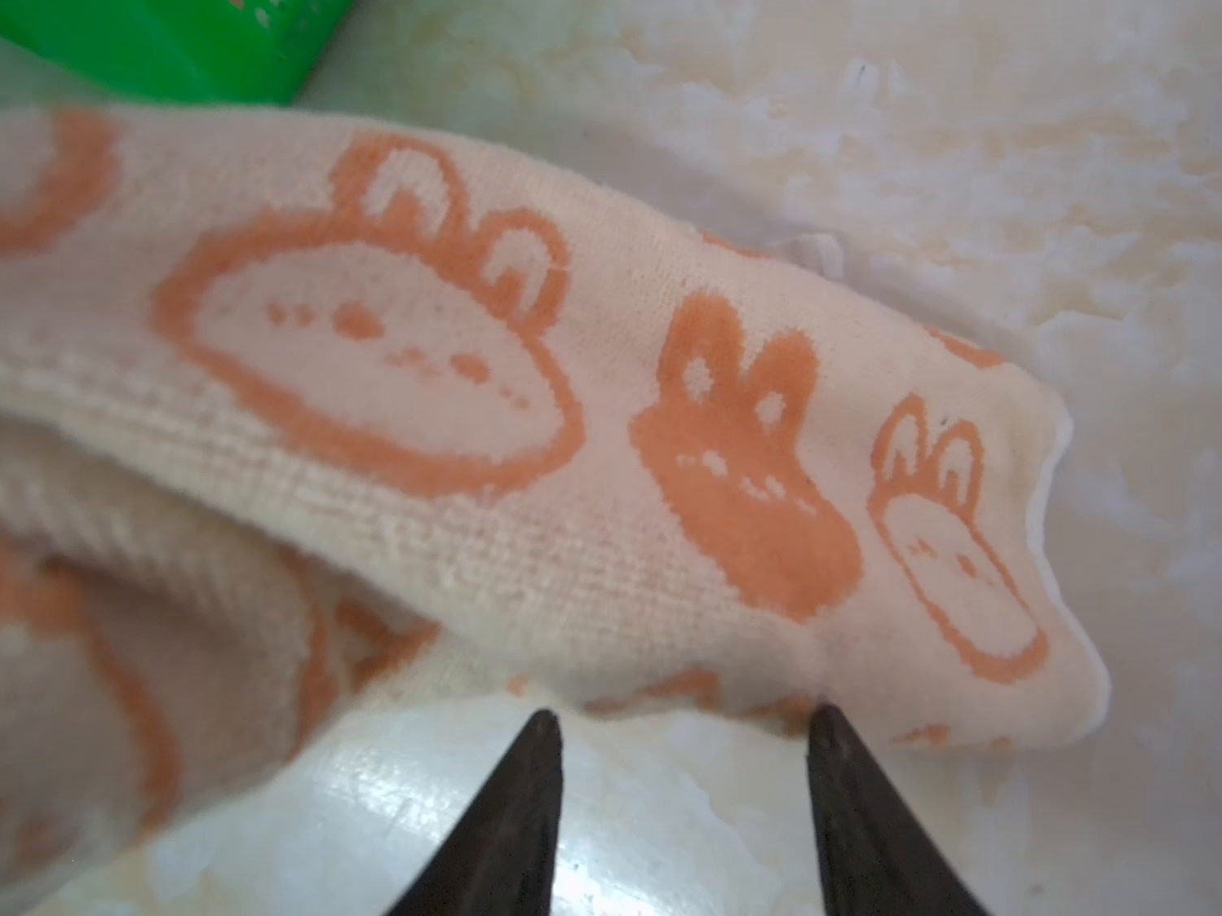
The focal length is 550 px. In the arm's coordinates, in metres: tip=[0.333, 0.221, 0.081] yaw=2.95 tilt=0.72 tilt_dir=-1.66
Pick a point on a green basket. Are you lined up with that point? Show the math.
Green basket: pixel (192, 20)
Going straight down, the gripper lands at: (697, 671)
Offset right in the image ≈ -0.147 m
Offset up in the image ≈ 0.179 m
Image right, in the arm's axes = (cos(yaw), sin(yaw)) = (cos(2.95), sin(2.95)) = (-0.982, 0.190)
Image up, in the arm's axes = (-sin(yaw), cos(yaw)) = (-0.190, -0.982)
Move = offset right × image right + offset up × image up = -0.147 × (-0.982, 0.190) + 0.179 × (-0.190, -0.982) = (0.110, -0.204) m
Goal = tip + move = (0.333, 0.221) + (0.110, -0.204) = (0.443, 0.017) m
Length of the move = √(0.110² + (-0.204)²) = 0.232 m
Lined up (within 0.02 m)? 0.232 ≥ 0.02, so no
